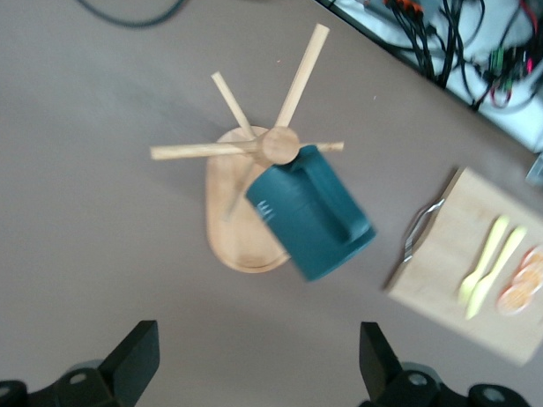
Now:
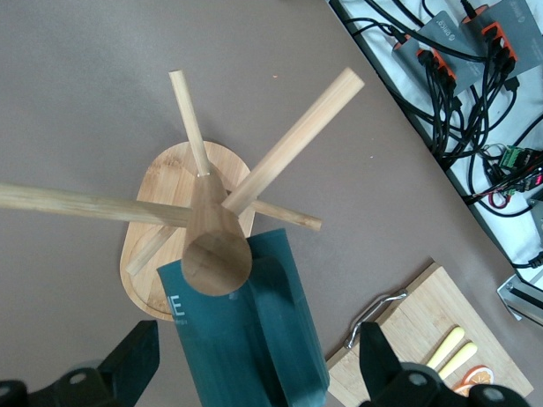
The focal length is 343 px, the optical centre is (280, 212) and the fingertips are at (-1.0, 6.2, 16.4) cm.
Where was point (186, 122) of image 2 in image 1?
[231, 106]
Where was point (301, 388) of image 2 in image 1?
[352, 216]
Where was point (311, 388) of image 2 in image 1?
[358, 217]
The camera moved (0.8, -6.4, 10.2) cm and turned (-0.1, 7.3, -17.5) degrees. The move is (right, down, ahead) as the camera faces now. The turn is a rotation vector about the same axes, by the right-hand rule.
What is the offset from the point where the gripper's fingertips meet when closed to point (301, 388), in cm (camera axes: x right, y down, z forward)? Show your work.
In image 1: (352, 216)
Lens distortion: small
Corrected for the turn = (352, 216) rotated by (0.1, -7.3, 17.5) degrees = (304, 230)
Parallax in y = 230 - 388 = -158 px
Pixels from centre = 230 - 212 = 18 px
Depth = (focal length · move down - pixels from centre · move ahead) / parallax = (343 · (-6.4) - 18 · 10.2) / (-158) = (-2195.2 - 183.6) / (-158) = -2378.8 / (-158) = 15.1 cm
Right of the camera = (x - centre x) · depth / focal length = (301 - 280) · 15.1 / 343 = 0.9 cm
Down from the camera = (y - centre y) · depth / focal length = (388 - 212) · 15.1 / 343 = 7.7 cm
Offset = (right, down, depth) - fingertips = (0.9, 7.7, 15.1) - (-1.0, 6.2, 16.4) = (1.9, 1.5, -1.3) cm
Would closing now pinch that exact spot? maybe
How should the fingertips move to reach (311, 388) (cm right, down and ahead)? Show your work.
In image 1: (358, 217)
Lens distortion: small
Corrected for the turn = (358, 217) rotated by (0.1, -7.3, 17.5) degrees = (309, 233)
Parallax in y = 233 - 388 = -155 px
Pixels from centre = 233 - 212 = 21 px
Depth = (focal length · move down - pixels from centre · move ahead) / parallax = (343 · (-6.4) - 21 · 10.2) / (-155) = (-2195.2 - 214.2) / (-155) = -2409.4 / (-155) = 15.5 cm
Right of the camera = (x - centre x) · depth / focal length = (311 - 280) · 15.5 / 343 = 1.4 cm
Down from the camera = (y - centre y) · depth / focal length = (388 - 212) · 15.5 / 343 = 8.0 cm
Offset = (right, down, depth) - fingertips = (1.4, 8.0, 15.5) - (-1.0, 6.2, 16.4) = (2.4, 1.8, -0.9) cm
Would closing now pinch that exact spot? maybe
